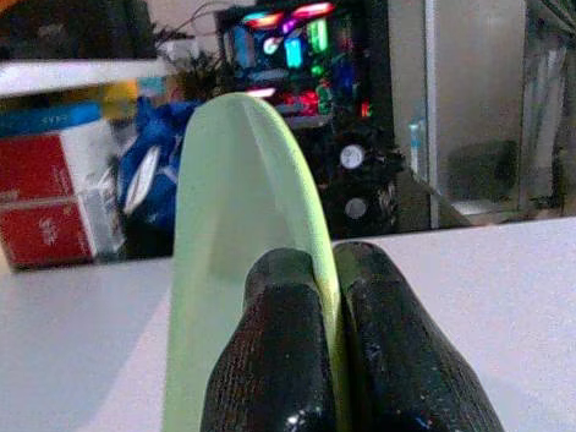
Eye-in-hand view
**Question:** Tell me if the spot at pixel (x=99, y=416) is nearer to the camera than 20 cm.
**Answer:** no

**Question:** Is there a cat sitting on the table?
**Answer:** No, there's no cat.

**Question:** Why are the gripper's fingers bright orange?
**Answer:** The gripper's fingers are actually black, not orange.

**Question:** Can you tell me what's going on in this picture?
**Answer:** A black two-fingered gripper holds a pale green, plate-like object upright over a white table, with a computer with colorful lights and some red and white boxes in the blurry background.

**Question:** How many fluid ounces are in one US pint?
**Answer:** There are 16 US fluid ounces in one US pint.

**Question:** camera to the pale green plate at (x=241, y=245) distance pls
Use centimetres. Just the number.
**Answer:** 17.5

